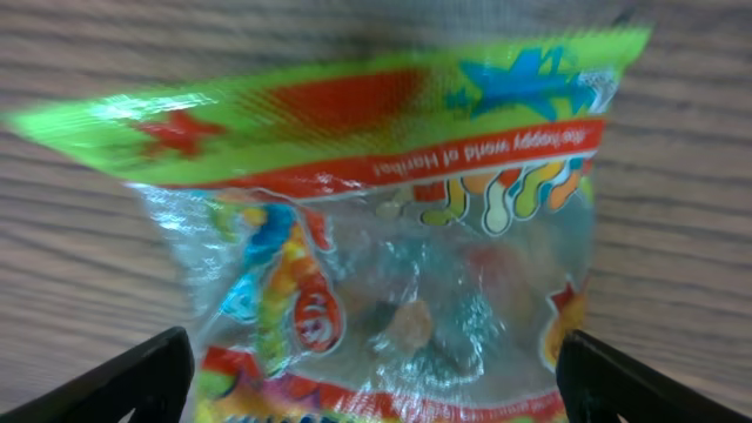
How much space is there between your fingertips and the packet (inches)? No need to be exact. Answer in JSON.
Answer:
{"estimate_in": 2}
